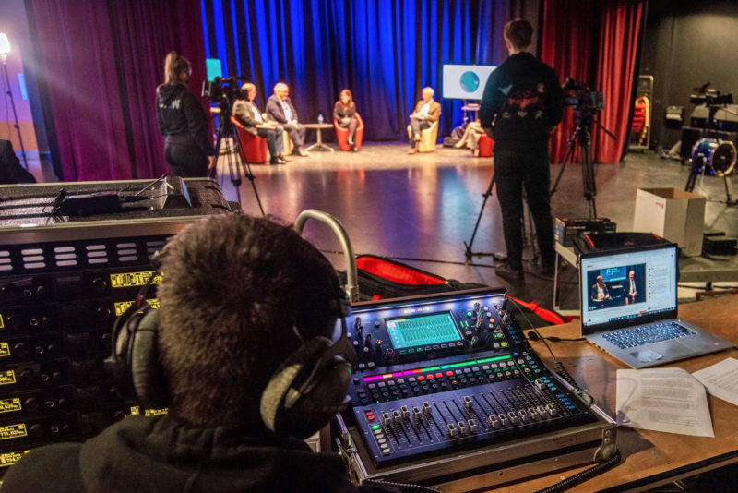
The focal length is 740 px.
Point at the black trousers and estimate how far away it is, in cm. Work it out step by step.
Pixel: (512, 198)
Edge pixels: (517, 146), (543, 266)
Apparent size = sqrt((543 - 517)^2 + (266 - 146)^2) = 123 px
Actual size ≈ 79.1 cm
Depth = focal length * actual size / apparent size = 740 * 79.1 / 123 = 475.9 cm
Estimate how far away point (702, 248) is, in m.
5.121
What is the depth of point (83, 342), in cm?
230.4
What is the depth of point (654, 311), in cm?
275.7
